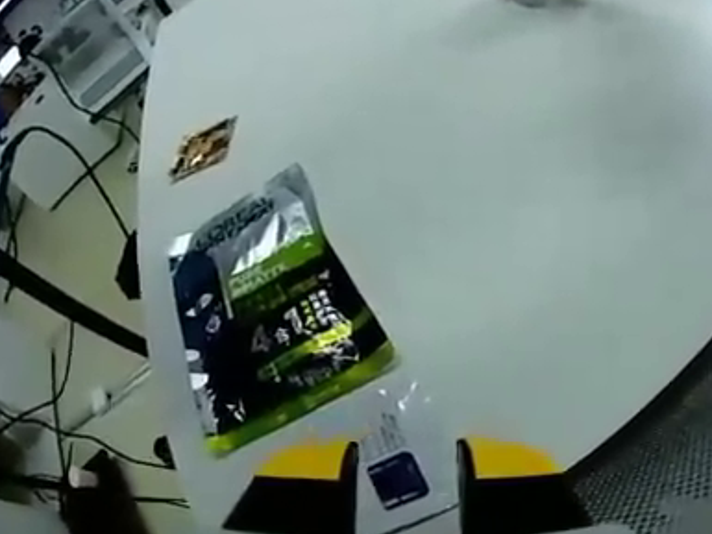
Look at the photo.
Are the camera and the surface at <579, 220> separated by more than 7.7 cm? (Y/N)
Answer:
Y
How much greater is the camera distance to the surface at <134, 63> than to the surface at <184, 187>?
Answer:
109.0 cm
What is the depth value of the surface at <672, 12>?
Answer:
24.3 cm
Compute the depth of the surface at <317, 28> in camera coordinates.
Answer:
39.0 cm
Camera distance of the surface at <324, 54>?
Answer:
34.7 cm
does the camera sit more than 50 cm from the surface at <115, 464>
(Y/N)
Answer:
Y
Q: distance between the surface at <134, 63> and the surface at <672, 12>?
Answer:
190.8 cm
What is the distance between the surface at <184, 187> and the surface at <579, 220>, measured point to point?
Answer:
30.2 cm
